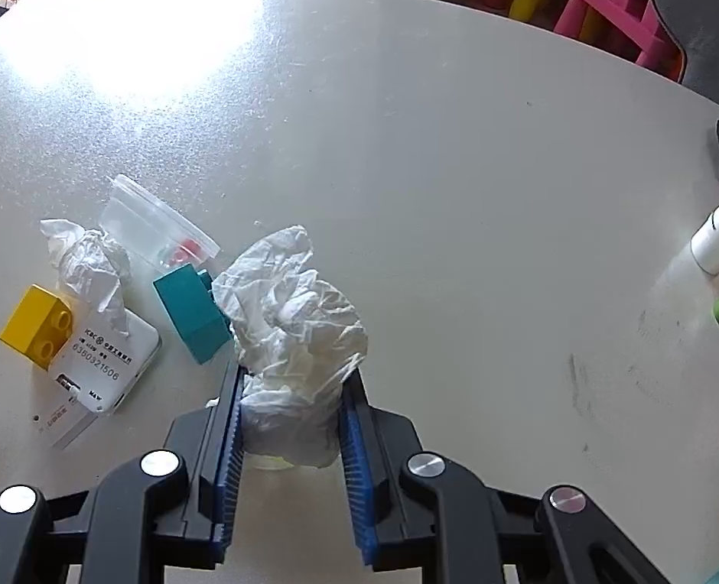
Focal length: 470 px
### Can you tell how far the surface at (629, 503) is from the camera? (in millimetres)
183 millimetres

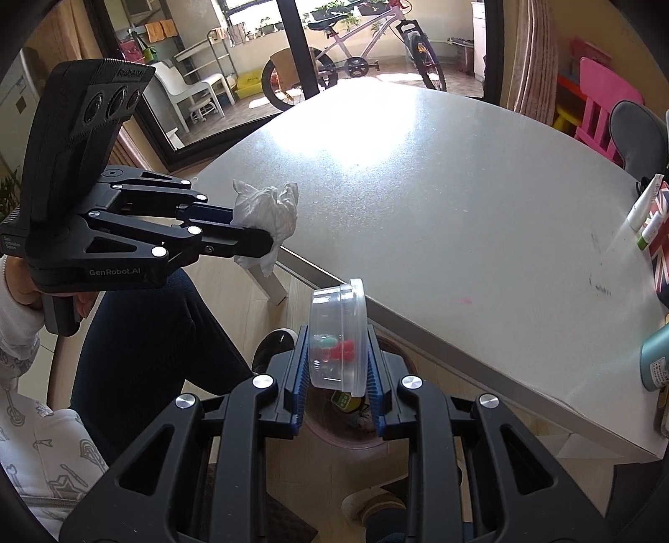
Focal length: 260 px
### Can you tell how far the surface at (135, 224) is from the camera? (in millimetres)
100 millimetres

